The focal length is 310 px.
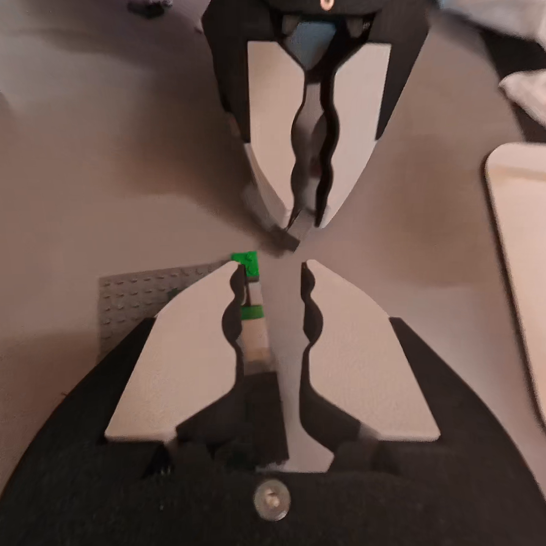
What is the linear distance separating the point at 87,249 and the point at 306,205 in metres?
0.15

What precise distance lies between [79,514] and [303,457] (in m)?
0.14

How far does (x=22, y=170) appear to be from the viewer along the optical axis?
21.3cm

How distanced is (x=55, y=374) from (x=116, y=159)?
14.8 centimetres

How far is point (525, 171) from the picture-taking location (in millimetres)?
244

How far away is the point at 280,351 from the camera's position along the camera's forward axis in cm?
18.5

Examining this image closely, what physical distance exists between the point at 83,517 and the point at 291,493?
0.107ft

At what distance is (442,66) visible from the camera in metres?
0.28

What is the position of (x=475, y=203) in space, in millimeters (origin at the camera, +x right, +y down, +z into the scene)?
(154, -52, 235)

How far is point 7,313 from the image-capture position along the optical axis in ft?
0.59

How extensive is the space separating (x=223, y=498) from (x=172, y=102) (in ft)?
0.88

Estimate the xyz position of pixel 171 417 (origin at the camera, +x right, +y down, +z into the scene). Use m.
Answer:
(-0.022, 0.031, 0.065)

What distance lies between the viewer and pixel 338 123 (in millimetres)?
158

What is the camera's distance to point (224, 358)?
0.260ft

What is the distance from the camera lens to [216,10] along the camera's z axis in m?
0.13

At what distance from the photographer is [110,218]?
0.678ft

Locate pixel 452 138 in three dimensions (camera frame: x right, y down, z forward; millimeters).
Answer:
(146, -108, 254)
